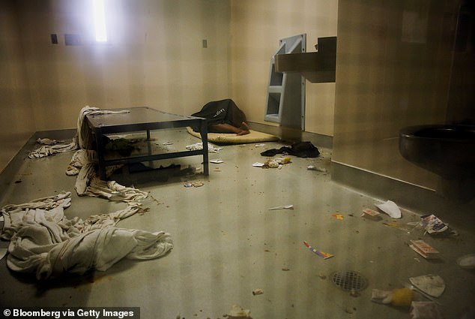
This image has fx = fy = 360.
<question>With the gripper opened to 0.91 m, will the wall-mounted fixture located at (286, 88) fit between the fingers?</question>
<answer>yes</answer>
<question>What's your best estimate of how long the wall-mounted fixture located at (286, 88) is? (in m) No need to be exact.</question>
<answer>1.0 m</answer>
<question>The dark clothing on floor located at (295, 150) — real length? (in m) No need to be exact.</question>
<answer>0.6 m</answer>
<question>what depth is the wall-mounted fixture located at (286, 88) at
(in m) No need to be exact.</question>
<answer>4.0 m</answer>
